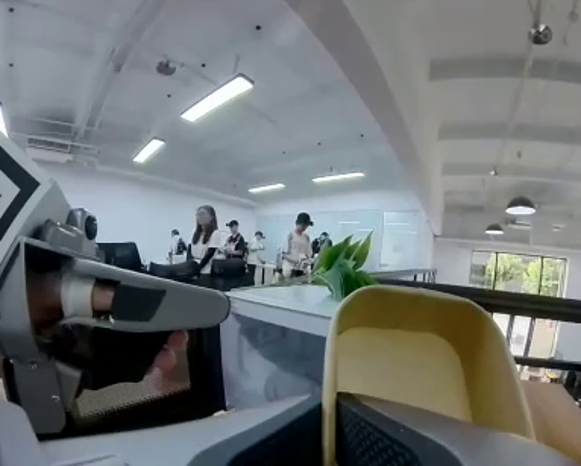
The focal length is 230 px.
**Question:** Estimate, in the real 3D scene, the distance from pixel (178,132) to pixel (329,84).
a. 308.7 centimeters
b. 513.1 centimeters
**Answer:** a.

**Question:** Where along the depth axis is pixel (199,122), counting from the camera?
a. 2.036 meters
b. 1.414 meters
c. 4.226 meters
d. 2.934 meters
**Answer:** c.

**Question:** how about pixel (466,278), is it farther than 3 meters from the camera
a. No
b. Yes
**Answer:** b.

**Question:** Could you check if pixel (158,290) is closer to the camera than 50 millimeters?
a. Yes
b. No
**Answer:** b.

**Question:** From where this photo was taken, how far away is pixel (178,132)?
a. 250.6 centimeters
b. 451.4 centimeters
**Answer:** b.

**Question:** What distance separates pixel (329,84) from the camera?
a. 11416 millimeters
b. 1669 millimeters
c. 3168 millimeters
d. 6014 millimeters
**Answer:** c.

